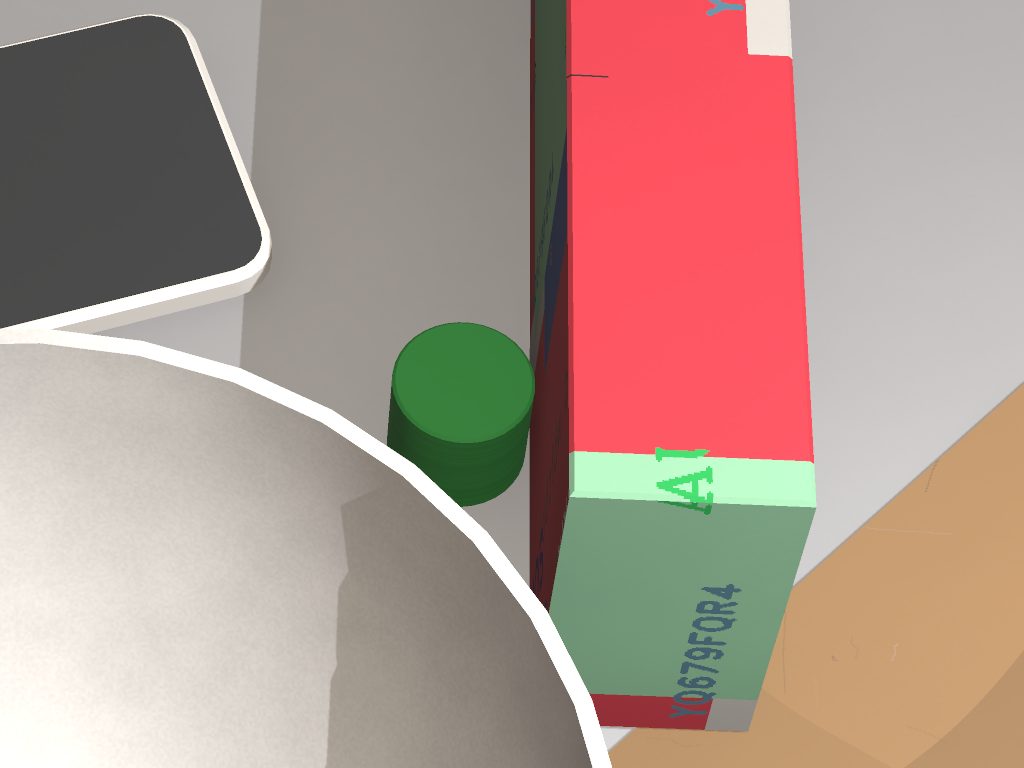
Euclidean the surface at x=561, y=509–the surface at x=449, y=405 ... 0.068 metres
line length the surface at x=808, y=117 to the cylinder at x=462, y=409 ... 0.120 metres
the cylinder at x=462, y=409 depth value ... 0.606 metres
the surface at x=449, y=405 range from camera ... 0.606 metres
depth at the surface at x=808, y=117 ... 0.681 metres
closest to lens, the surface at x=561, y=509 or the surface at x=503, y=120 ... The surface at x=561, y=509
